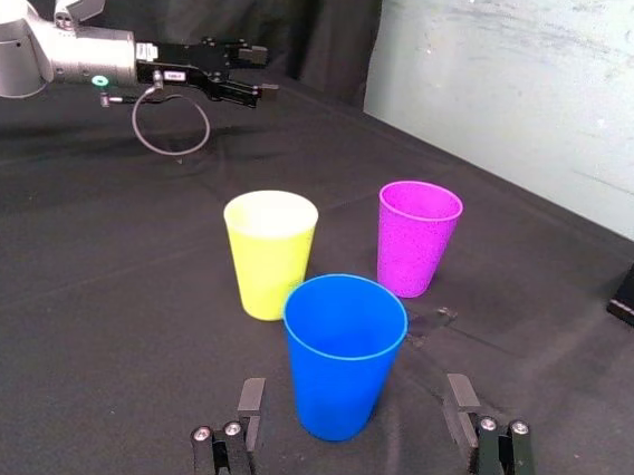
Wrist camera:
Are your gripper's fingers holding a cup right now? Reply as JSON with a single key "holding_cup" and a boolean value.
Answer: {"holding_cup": false}
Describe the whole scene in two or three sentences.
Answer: A blue cup, a yellow cup and a magenta cup stand upright and close together on a dark cloth surface. Your gripper's two fingers are visible at the bottom of the view, and another robot arm with a black gripper and a looping cable reaches in at the upper left. A pale, scuffed panel stands at the upper right, with dark fabric hanging behind.
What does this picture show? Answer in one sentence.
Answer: Three plastic cups, one blue, one yellow and one magenta, stand on a dark cloth-covered surface in front of your gripper, with another robot arm in the background.
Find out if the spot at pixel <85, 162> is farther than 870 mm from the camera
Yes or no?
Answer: no
